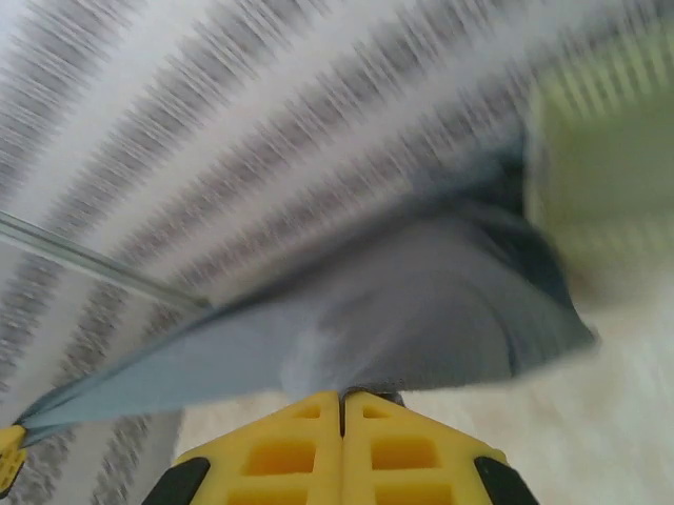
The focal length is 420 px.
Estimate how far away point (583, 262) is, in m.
0.424
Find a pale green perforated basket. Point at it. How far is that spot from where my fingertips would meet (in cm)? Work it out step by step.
Where the fingertips would meet: at (340, 413), depth ≈ 9.3 cm
Pale green perforated basket: at (600, 184), depth ≈ 44.3 cm
Forward = object depth − fingertip depth = 44.3 − 9.3 = 35.0 cm
Right of the fingertips ≈ 28.4 cm
Down from the fingertips ≈ -11.4 cm
Total distance = √(forward² + right² + down²) = √(35.0² + 28.4² + (-11.4)²) = 46.5 cm
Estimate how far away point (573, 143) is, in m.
0.476
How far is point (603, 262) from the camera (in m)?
0.411
